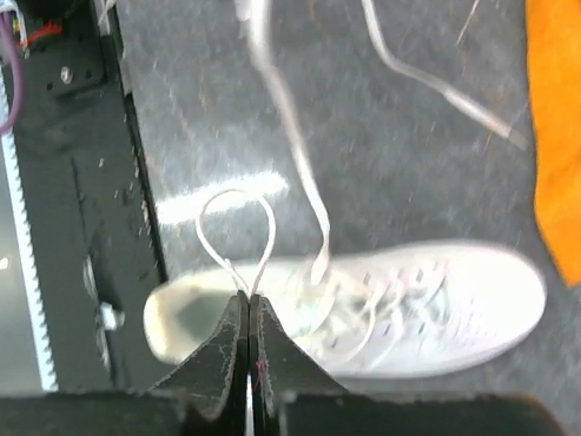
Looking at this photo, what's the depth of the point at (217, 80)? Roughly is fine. around 43 cm
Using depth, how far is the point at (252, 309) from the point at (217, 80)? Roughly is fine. around 34 cm
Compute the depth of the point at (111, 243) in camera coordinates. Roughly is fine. around 41 cm
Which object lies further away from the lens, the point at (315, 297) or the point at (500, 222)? the point at (500, 222)
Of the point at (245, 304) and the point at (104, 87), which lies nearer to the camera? the point at (245, 304)
